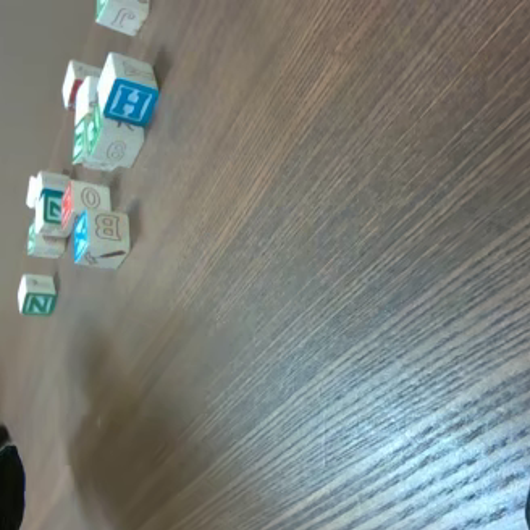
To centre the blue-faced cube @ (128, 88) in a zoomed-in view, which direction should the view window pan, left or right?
Left
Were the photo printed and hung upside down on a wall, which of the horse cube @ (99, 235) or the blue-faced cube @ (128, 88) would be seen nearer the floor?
The blue-faced cube
